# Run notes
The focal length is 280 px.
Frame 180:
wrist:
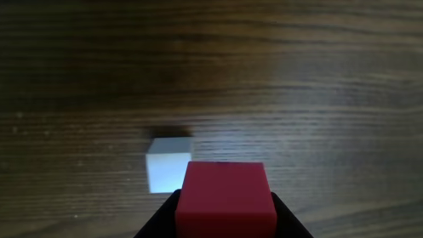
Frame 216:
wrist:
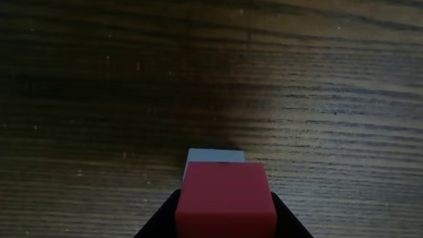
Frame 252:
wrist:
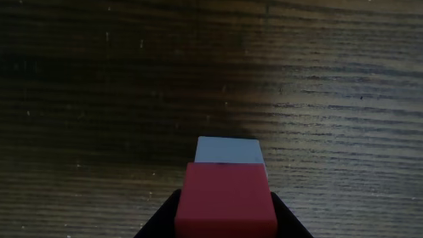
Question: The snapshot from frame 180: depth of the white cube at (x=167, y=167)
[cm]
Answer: About 16.2 centimetres.

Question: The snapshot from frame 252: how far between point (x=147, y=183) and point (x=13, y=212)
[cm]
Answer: About 6.6 centimetres.

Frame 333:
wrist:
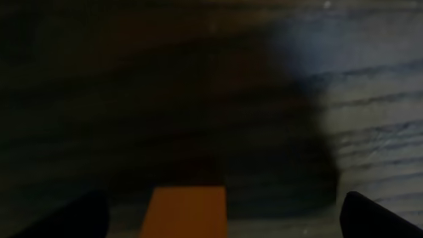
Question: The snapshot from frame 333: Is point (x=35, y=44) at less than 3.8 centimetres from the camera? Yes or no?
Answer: No.

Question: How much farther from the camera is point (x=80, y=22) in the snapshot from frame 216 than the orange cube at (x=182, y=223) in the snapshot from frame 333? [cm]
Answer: 3.1 centimetres.

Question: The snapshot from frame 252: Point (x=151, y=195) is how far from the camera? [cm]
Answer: About 13.0 centimetres.

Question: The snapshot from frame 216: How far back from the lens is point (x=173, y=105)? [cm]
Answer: About 12.5 centimetres.

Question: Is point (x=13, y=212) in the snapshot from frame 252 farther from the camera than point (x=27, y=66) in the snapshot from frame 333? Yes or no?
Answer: Yes.

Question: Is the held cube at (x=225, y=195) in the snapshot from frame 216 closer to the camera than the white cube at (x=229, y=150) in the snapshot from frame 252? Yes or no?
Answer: Yes.

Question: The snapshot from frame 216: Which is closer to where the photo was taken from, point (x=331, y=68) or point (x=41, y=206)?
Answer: Point (x=331, y=68).

